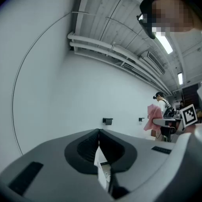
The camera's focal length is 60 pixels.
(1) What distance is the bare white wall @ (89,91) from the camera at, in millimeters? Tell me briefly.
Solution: The camera is 1181 mm from the bare white wall @ (89,91).
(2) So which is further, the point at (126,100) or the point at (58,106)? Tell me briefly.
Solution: The point at (126,100), I'd say.
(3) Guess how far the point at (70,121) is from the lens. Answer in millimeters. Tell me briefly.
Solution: It's 952 mm away.
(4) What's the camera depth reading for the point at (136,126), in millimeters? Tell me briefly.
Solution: It's 1453 mm away.
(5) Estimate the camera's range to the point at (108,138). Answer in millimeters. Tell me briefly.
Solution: I'd estimate 80 mm.
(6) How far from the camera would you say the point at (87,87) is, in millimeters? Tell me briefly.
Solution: Estimated at 1178 mm.
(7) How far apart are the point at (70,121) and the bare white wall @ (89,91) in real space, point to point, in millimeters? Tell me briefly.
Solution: roughly 677 mm
